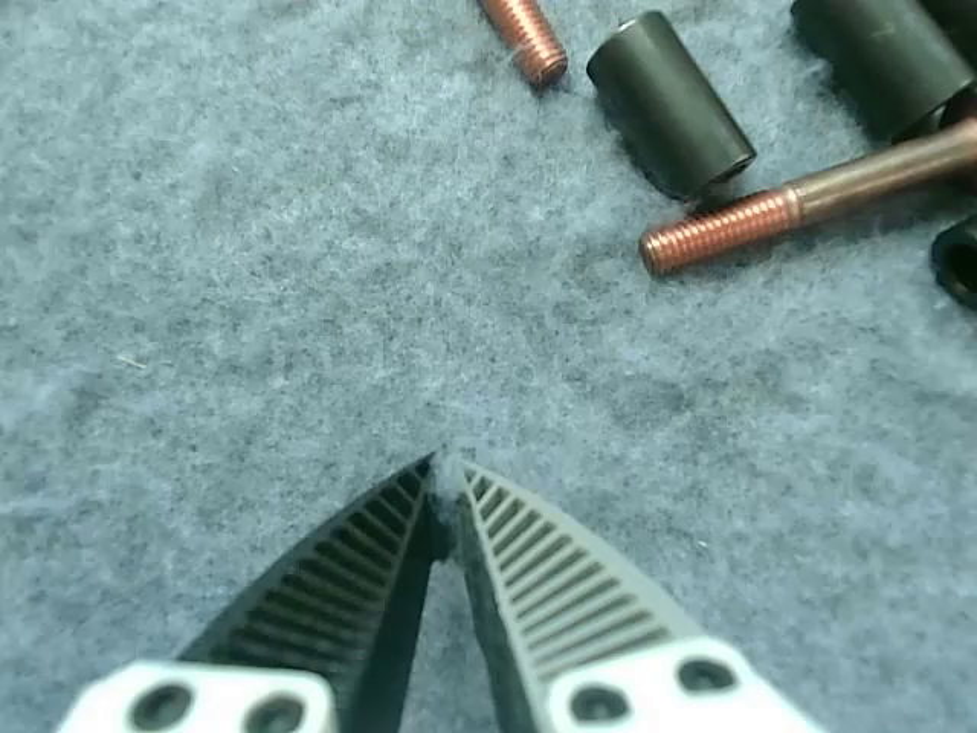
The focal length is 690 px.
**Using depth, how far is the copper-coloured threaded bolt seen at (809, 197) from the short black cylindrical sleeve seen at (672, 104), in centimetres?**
3.1 centimetres

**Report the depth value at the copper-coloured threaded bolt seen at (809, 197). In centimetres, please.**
13.0 centimetres

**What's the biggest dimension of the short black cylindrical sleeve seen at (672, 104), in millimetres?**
35 millimetres

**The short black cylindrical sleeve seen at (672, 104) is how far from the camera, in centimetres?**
12.7 centimetres

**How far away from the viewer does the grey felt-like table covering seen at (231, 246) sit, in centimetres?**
14.3 centimetres

